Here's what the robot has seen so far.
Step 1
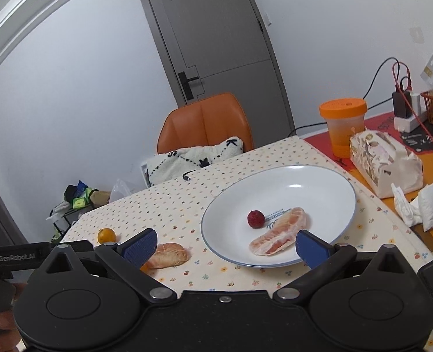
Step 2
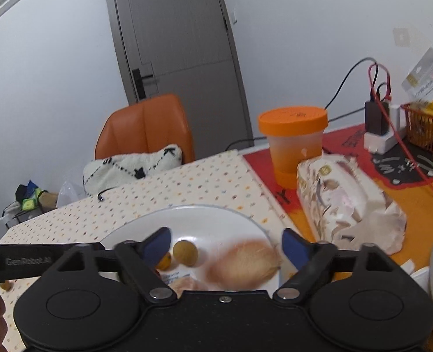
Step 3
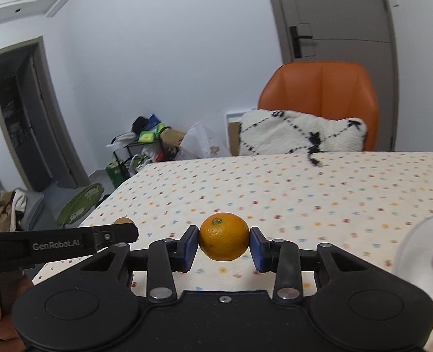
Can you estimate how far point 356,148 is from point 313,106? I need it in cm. Approx. 24.7 centimetres
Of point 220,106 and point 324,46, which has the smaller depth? Point 324,46
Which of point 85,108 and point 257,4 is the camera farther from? Point 85,108
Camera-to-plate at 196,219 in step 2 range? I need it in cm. Approx. 23.0 centimetres
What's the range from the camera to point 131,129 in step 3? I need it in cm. Approx. 180.4 centimetres
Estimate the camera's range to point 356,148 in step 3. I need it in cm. Approx. 54.7 centimetres
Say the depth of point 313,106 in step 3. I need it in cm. Approx. 71.1 centimetres
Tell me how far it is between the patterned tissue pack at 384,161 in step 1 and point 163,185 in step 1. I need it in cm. Approx. 49.2 centimetres
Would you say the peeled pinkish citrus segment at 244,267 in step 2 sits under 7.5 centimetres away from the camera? No
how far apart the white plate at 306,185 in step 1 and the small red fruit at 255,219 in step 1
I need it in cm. Approx. 9.6 centimetres
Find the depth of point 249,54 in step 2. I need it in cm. Approx. 124.7 centimetres
